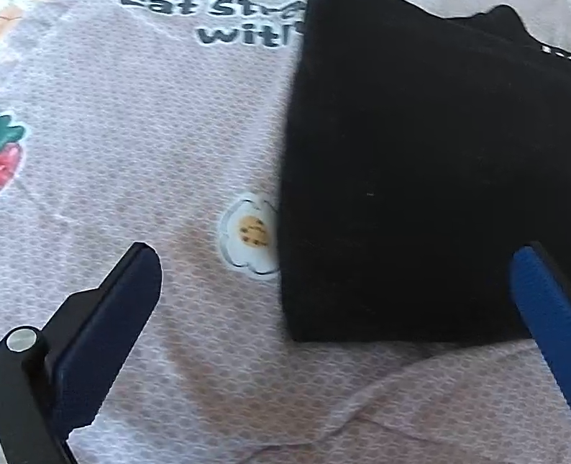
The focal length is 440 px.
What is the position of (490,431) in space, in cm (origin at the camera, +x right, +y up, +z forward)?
(6.8, -7.5, 13.4)

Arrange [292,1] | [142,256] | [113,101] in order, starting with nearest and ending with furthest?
[142,256], [113,101], [292,1]

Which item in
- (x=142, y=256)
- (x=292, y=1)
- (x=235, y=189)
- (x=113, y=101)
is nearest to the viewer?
(x=142, y=256)

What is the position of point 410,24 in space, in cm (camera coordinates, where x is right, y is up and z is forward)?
(7.2, 11.9, 23.0)

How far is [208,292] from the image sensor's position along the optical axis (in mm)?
155

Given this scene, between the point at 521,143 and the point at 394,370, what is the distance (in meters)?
0.128

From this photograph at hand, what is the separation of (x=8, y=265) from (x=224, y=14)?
0.196 metres

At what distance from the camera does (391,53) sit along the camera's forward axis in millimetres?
216

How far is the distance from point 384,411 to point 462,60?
0.640ft

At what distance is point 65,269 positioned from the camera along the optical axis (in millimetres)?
155

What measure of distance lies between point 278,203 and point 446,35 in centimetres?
16.0

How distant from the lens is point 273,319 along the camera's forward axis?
153 mm

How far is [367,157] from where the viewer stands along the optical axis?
179 mm

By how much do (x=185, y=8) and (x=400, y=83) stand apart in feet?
0.490

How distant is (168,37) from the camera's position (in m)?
0.238

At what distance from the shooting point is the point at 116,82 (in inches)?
8.53

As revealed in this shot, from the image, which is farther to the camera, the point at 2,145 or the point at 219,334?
the point at 2,145

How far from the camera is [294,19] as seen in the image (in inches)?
10.00

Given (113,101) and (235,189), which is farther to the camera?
(113,101)

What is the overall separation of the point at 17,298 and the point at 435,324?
0.494 feet

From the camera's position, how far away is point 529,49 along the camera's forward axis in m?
0.264

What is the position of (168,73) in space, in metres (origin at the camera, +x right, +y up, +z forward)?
(-0.065, 0.082, 0.223)

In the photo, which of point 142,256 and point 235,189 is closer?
point 142,256
